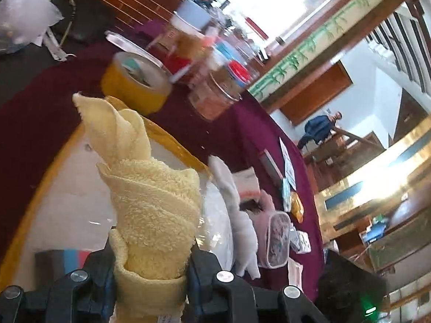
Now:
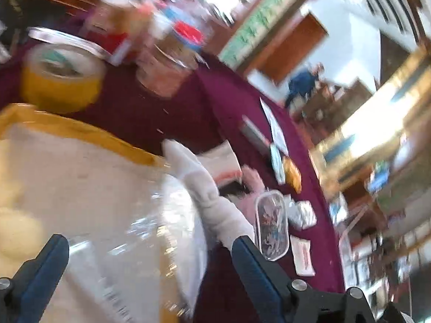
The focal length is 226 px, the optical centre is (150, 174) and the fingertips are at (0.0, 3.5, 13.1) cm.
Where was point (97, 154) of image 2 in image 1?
[163, 154]
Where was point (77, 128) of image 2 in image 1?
[154, 129]
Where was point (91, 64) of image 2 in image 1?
[159, 79]
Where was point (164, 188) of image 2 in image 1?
[207, 192]
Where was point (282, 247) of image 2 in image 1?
[282, 259]
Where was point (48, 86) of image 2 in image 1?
[129, 89]
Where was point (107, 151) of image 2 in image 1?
[172, 155]
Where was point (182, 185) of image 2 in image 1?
[220, 193]
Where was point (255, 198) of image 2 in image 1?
[268, 214]
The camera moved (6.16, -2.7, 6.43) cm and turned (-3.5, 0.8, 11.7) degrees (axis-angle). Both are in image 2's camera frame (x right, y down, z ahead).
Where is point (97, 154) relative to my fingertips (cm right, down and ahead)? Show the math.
In image 1: (163, 154)
Lens distortion: small
Corrected for the turn = (163, 154) rotated by (3.5, -0.8, -11.7) degrees = (154, 138)
Disparity in x = 154 - 97 = 57 px
Pixels from centre = 154 - 150 = 4 px
Depth = (focal length × move right - pixels from centre × move ahead) / disparity = (226 × 6.16 - 4 × 6.43) / 57 = (1392.16 - 25.72) / 57 = 1366.44 / 57 = 24.0 cm
Right of the camera = (x - centre x) × depth / focal length = (97 - 150) × 24.0 / 226 = -5.6 cm
Down from the camera = (y - centre y) × depth / focal length = (154 - 174) × 24.0 / 226 = -2.1 cm
From the fingertips = (right, down, depth) - fingertips = (-5.6, -2.1, 24.0) - (0.0, 3.5, 13.1) = (-5.6, -5.6, 10.9) cm
If I closed now, would that point be between the fingertips? no
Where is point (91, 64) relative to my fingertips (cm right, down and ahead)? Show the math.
In image 1: (159, 79)
Lens distortion: too large to triangulate
Depth by eye ≈ 27.6 cm
Right of the camera ≈ -8.0 cm
Down from the camera ≈ -14.9 cm
From the fingertips = (right, down, depth) - fingertips = (-8.0, -14.9, 27.6) - (0.0, 3.5, 13.1) = (-8.0, -18.4, 14.5) cm
If I closed now, would that point be between the fingertips? no
